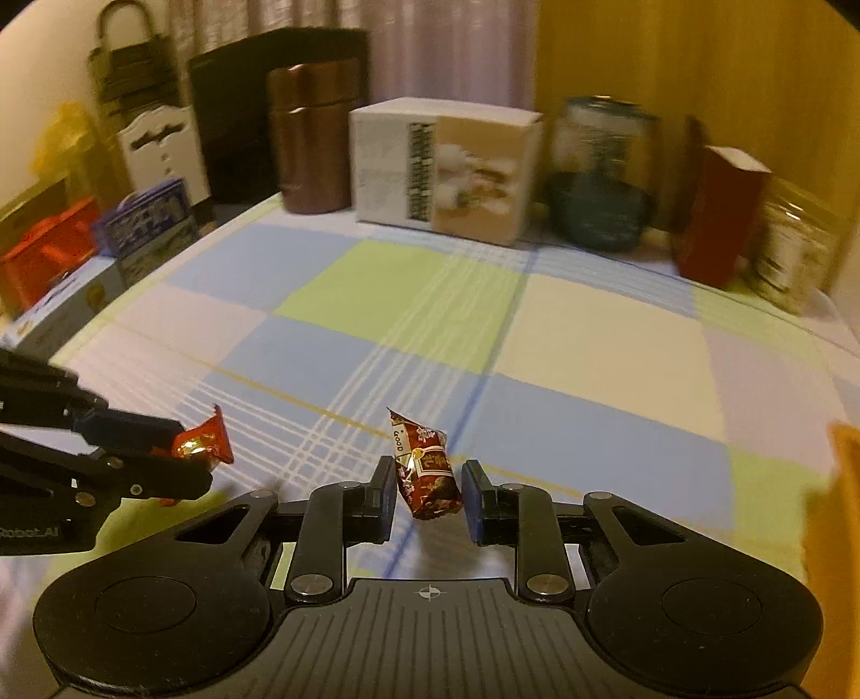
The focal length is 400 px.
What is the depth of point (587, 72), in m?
0.36
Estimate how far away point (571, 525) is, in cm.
8.5
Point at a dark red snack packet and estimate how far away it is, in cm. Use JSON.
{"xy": [425, 476], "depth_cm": 13.1}
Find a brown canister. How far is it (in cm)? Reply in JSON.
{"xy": [312, 98], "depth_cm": 37.3}
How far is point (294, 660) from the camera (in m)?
0.04
